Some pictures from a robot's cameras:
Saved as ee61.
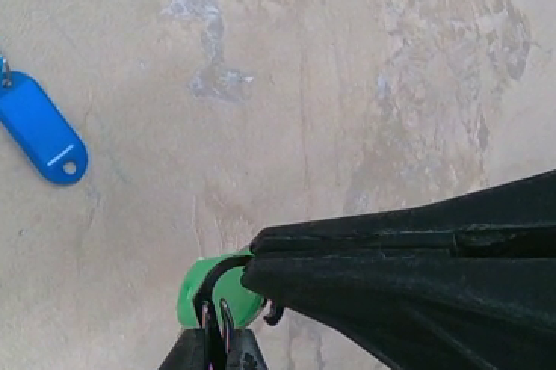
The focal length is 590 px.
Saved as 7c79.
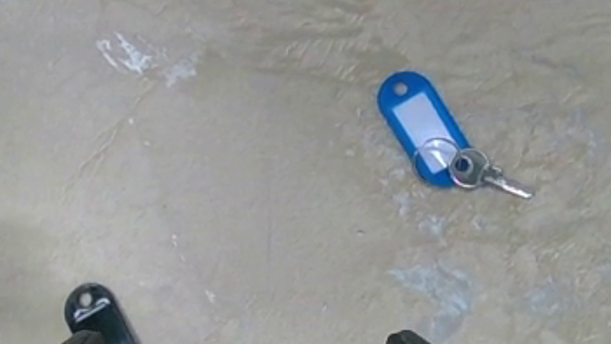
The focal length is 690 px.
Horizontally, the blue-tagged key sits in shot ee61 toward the left.
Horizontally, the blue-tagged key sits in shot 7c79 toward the right.
